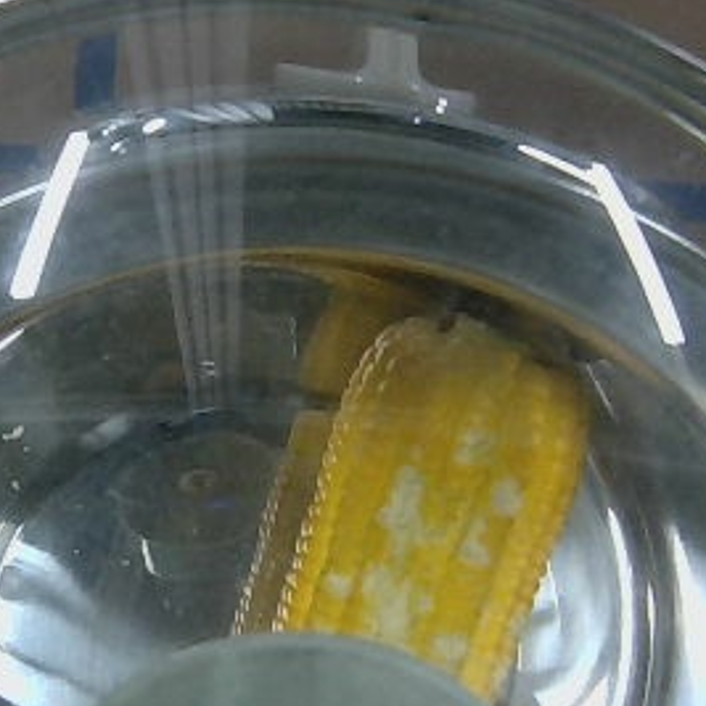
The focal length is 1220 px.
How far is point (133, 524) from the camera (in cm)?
29.0
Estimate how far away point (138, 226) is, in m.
0.20
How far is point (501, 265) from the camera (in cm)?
20.3
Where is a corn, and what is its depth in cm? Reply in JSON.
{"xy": [453, 448], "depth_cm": 23.8}
